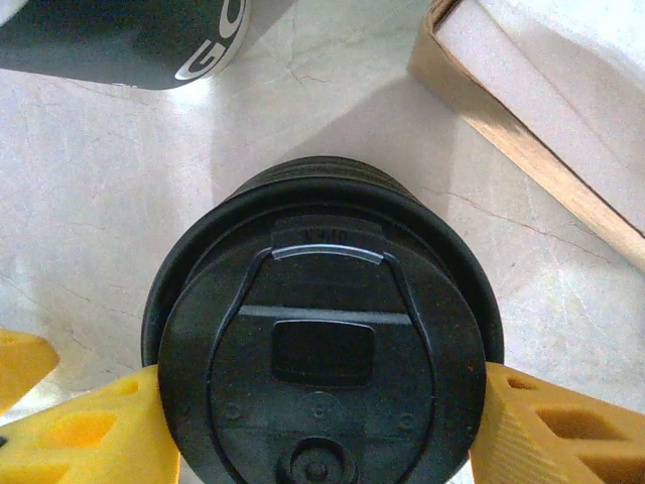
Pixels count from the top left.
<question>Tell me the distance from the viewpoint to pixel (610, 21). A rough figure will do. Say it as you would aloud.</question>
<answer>Nine centimetres.</answer>
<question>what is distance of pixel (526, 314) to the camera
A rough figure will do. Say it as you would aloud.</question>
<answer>Fifteen centimetres.</answer>
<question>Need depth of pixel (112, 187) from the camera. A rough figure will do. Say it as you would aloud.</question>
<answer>Seventeen centimetres.</answer>
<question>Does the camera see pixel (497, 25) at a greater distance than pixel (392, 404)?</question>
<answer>Yes.</answer>
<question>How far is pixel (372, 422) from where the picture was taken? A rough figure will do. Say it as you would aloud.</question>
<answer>Eight centimetres.</answer>
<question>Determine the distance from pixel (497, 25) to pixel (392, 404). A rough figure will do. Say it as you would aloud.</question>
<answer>Ten centimetres.</answer>
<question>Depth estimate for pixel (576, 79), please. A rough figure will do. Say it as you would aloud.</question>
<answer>Ten centimetres.</answer>
